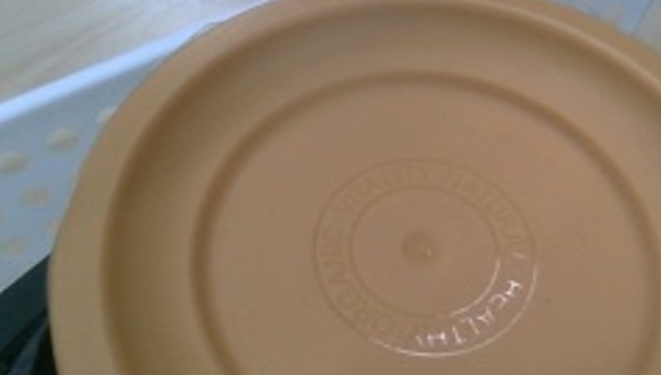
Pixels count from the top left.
**From the camera, how far is the spot at (73,140)?**
6.5 in.

**Please report the distance between the lens and the spot at (31,84).**
10.1 in.

**Is it the spot at (109,370) or the spot at (106,31) that's closer to the camera?**
The spot at (109,370).

**Camera distance of the spot at (1,337)?**
2.6 in.

**How long would a straight line from the spot at (73,140) to the spot at (115,20) be?**
5.2 in.

